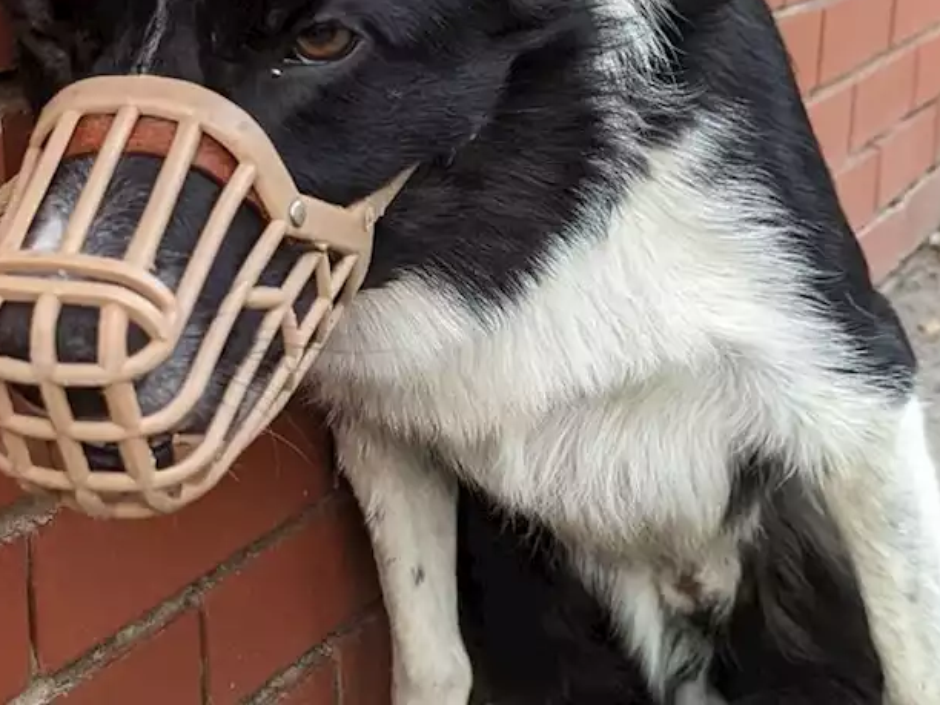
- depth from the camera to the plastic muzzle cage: 0.631m.
